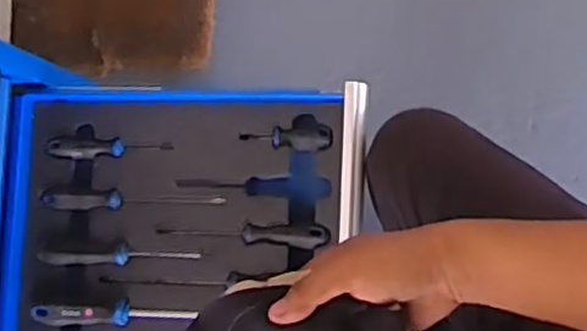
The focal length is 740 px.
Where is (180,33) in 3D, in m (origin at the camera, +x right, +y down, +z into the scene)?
(-0.231, -0.272, 1.573)

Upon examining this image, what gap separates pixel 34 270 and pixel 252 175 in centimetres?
27.2

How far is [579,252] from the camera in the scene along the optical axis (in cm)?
44.1

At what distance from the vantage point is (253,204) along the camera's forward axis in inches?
32.99

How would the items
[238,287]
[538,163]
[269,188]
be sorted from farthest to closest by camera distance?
1. [538,163]
2. [269,188]
3. [238,287]

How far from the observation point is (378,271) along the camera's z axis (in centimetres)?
48.6

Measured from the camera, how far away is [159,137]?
87.4 centimetres

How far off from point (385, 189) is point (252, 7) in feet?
2.970

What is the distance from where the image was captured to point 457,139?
67.9 cm

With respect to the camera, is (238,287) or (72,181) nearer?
(238,287)

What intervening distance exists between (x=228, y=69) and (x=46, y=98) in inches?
26.36

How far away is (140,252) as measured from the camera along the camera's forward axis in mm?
858

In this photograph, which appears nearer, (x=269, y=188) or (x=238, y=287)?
(x=238, y=287)

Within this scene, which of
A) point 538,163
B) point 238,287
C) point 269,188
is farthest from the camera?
point 538,163

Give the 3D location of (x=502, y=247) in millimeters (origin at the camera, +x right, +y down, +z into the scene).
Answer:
(136, 53, 468)

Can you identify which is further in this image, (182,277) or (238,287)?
(182,277)

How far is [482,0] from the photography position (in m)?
1.369

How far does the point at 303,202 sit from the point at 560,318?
16.13 inches

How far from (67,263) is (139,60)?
0.776m

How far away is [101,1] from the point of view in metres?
1.608

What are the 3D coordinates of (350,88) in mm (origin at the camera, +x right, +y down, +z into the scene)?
(62, -82, 787)

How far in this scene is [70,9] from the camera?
1.627 metres

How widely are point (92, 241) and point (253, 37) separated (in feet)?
2.541
